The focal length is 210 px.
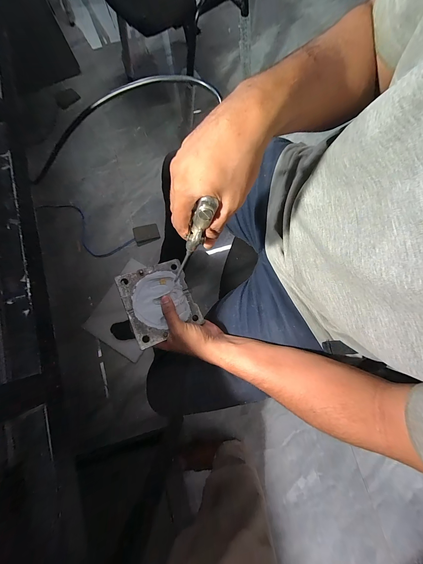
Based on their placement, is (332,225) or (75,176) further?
(75,176)

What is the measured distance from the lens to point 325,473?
79.2 centimetres

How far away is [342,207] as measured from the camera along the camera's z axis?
231 mm

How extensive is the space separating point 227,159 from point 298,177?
20.2 cm

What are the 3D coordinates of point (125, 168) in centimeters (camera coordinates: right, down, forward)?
(-42.0, -55.6, 104.9)

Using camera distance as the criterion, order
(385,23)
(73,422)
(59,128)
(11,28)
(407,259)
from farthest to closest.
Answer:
(59,128)
(11,28)
(73,422)
(385,23)
(407,259)

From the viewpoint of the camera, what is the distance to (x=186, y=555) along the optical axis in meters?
0.345

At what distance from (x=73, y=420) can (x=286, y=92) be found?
0.940m

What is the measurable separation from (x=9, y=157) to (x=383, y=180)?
1.527ft

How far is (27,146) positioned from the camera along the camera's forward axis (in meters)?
1.018

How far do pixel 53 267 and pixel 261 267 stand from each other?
85.1 cm

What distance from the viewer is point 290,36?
1207mm

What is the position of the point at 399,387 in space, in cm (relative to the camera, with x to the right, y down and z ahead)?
(21.8, 12.3, 24.9)

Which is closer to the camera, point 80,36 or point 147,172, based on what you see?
point 147,172

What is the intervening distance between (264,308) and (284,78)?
28.2 cm

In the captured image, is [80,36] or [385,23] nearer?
[385,23]

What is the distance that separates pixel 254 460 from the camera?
782 millimetres

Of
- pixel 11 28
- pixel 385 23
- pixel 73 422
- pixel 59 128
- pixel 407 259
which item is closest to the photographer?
pixel 407 259

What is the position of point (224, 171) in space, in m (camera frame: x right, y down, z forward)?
(0.011, -0.097, 0.188)

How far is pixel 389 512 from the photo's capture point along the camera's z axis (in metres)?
0.789

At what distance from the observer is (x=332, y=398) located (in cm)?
25.9

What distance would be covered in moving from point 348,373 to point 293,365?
6.5 cm

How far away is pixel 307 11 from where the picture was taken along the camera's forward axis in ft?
4.053
